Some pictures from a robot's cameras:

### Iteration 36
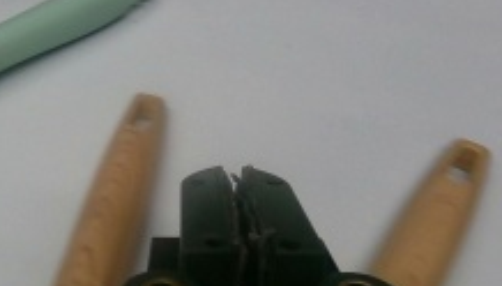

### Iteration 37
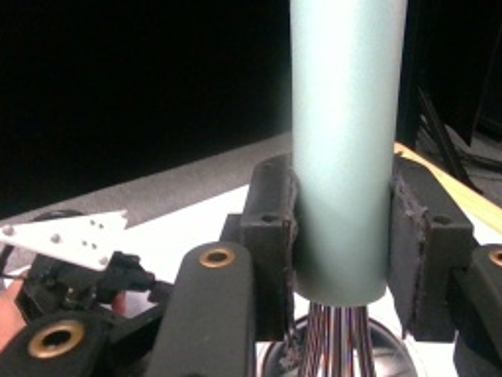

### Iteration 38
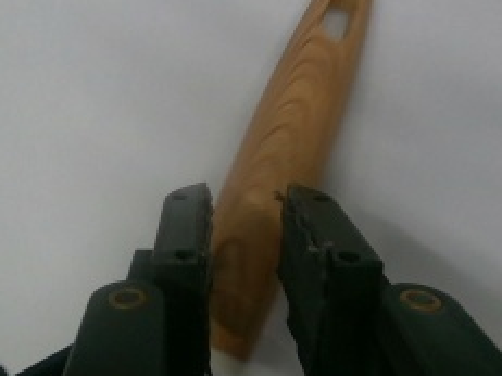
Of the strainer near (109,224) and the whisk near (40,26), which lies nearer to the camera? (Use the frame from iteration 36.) The strainer
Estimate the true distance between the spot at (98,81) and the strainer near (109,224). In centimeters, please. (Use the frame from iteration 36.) About 10.7cm

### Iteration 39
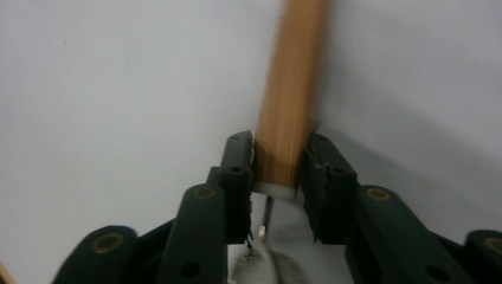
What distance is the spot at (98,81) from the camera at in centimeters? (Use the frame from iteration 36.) About 25.6cm

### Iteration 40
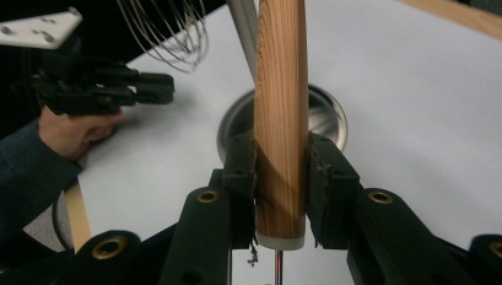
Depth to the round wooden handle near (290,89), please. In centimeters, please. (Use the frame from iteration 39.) About 9.1cm
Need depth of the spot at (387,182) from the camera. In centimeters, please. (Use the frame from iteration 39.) About 10.8cm
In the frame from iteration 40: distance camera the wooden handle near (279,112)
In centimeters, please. About 9.2cm
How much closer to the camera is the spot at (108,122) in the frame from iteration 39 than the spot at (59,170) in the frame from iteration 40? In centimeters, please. 18.7cm
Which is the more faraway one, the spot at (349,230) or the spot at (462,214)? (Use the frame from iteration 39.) The spot at (462,214)
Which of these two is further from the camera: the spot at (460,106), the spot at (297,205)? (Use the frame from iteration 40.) The spot at (460,106)
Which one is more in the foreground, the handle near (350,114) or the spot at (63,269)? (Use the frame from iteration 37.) The handle near (350,114)
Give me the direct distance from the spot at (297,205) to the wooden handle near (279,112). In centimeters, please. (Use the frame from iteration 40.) About 3.3cm
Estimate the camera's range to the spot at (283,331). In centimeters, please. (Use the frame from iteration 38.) About 13.3cm
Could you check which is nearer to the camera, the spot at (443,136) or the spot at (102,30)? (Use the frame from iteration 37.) The spot at (102,30)
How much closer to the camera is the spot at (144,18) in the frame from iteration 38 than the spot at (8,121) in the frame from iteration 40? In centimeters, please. 99.6cm
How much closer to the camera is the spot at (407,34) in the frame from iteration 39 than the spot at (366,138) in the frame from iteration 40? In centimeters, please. 16.6cm
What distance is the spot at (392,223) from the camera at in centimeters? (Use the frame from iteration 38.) About 14.2cm
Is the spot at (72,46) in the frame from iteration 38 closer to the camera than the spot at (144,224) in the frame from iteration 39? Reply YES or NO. NO
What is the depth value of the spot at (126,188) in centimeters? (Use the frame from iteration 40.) About 32.0cm
